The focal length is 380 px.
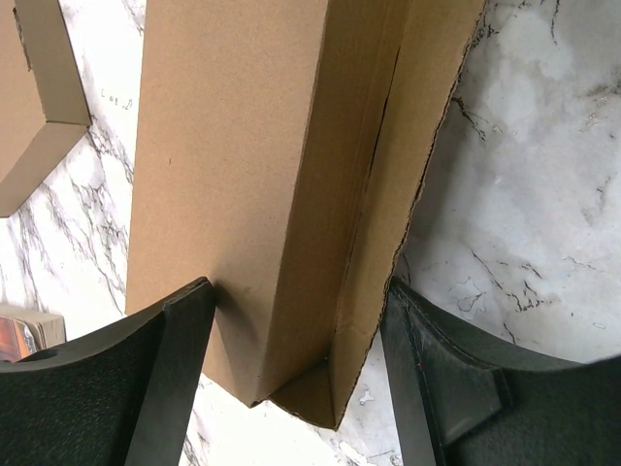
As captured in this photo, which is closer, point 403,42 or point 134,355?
point 134,355

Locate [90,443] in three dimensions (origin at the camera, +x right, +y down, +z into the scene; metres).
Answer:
(-0.040, 0.036, 0.067)

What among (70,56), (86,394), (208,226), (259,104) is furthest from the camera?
(70,56)

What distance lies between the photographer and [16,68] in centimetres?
27.9

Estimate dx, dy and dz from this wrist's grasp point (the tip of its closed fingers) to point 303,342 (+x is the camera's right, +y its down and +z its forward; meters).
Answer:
(0.003, 0.024, 0.004)

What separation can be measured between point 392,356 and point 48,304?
0.381 meters

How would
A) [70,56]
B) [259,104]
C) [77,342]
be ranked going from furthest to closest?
[70,56] → [259,104] → [77,342]

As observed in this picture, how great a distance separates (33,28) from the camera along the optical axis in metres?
0.275

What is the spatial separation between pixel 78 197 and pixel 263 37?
0.264m

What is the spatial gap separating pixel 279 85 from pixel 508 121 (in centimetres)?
8.0

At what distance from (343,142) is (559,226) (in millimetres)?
78

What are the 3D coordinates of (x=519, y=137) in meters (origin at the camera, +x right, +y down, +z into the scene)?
(0.071, -0.035, 0.130)

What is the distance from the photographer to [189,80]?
0.144 meters

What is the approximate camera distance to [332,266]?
152 mm

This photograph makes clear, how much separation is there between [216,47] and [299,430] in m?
0.184

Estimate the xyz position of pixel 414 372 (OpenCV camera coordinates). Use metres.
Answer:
(0.026, 0.035, 0.098)

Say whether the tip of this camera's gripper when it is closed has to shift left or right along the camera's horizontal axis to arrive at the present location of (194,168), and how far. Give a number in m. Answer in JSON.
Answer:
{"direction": "left", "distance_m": 0.039}

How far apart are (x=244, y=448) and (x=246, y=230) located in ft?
0.522

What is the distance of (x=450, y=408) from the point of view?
0.073 meters

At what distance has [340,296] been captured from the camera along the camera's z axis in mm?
163

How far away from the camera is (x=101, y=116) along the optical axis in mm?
279

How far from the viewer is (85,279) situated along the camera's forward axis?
0.320 metres

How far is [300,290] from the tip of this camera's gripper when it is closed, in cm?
0.8

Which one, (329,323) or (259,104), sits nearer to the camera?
(259,104)

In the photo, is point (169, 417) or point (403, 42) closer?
point (169, 417)

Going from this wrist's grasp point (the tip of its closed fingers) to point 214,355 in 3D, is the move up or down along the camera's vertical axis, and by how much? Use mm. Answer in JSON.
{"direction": "down", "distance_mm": 29}

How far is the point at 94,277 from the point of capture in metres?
0.311
